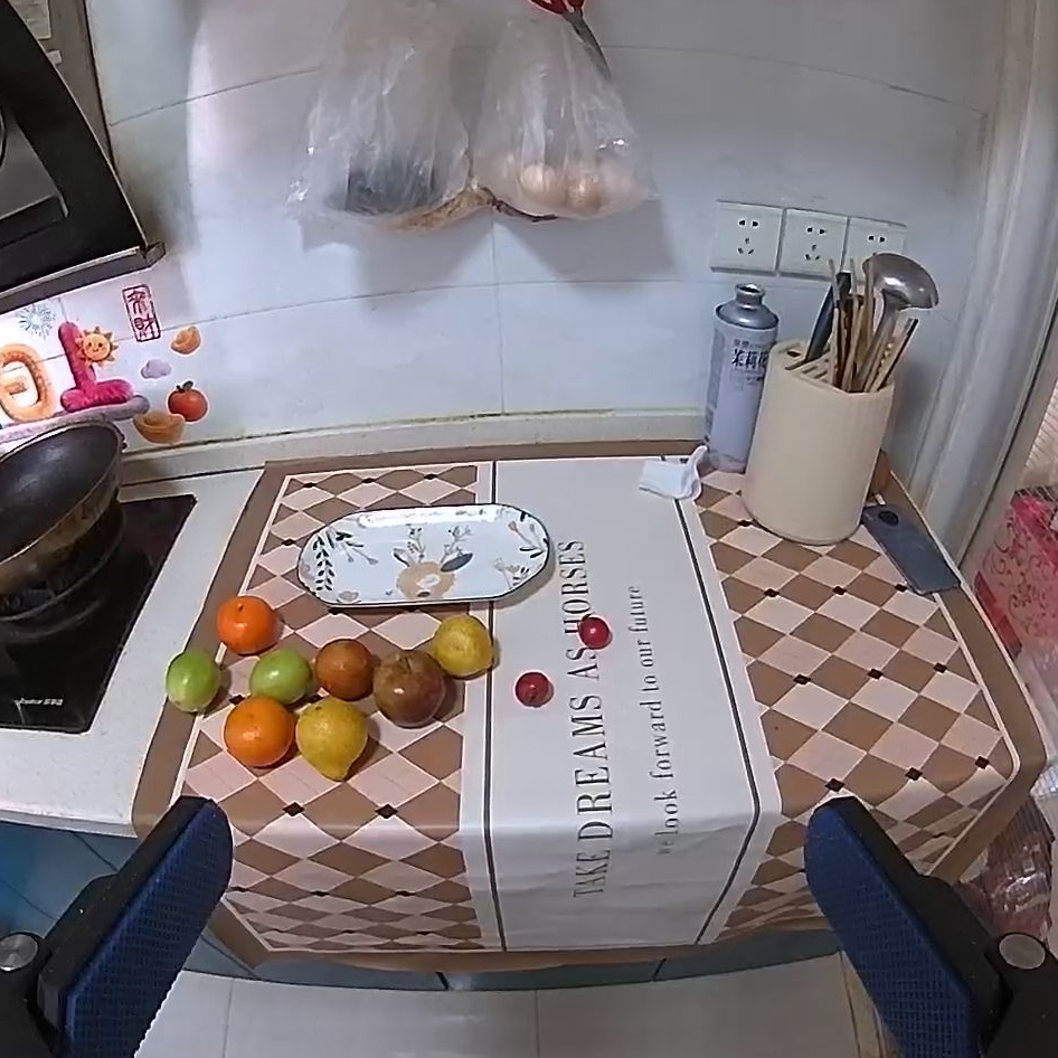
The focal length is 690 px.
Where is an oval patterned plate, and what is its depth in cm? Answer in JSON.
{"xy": [425, 557], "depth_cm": 77.4}
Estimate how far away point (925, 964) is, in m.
0.07
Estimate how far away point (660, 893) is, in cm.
61.8
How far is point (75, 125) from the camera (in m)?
0.46
